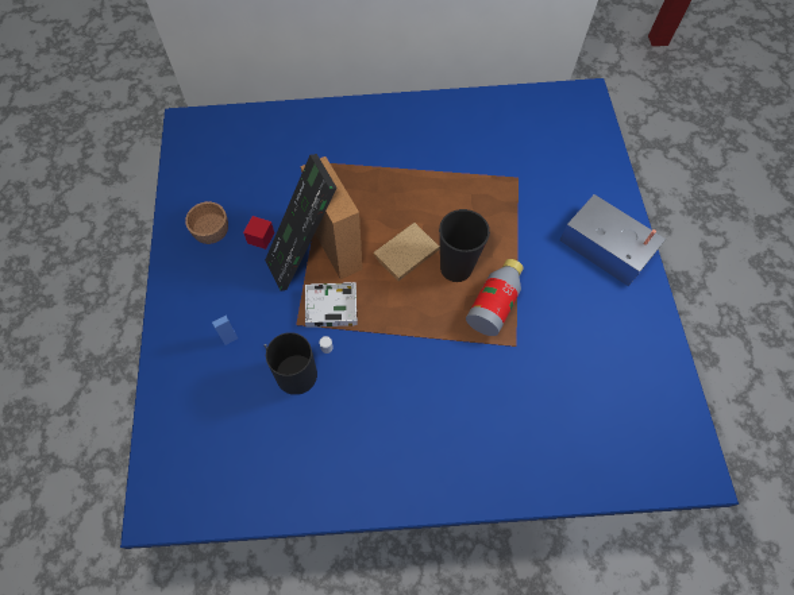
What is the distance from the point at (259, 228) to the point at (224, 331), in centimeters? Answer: 18.9
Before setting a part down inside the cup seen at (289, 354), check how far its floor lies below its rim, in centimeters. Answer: 8.4
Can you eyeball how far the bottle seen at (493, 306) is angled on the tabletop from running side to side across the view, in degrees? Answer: 62
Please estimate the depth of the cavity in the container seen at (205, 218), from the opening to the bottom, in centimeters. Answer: 2.7
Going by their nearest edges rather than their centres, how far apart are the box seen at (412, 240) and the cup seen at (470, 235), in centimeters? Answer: 1.6
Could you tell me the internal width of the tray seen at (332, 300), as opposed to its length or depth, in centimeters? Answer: 6.2
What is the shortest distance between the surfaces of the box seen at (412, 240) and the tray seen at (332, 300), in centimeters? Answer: 5.8
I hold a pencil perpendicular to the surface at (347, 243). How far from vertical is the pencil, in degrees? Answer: 90
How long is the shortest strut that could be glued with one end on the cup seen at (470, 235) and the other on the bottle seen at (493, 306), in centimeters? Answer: 2.6
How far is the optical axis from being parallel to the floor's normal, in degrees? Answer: 26
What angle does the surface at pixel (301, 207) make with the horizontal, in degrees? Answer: 63
